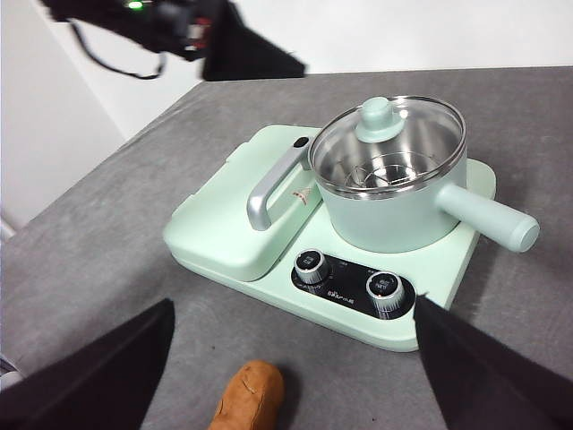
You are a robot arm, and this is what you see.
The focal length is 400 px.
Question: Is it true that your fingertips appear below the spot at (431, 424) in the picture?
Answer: no

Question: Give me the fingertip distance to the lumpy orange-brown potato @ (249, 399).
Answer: 28.1 cm

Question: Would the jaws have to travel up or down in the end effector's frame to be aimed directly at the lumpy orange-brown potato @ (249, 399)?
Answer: down

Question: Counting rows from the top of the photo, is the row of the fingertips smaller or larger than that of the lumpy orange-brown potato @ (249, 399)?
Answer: smaller

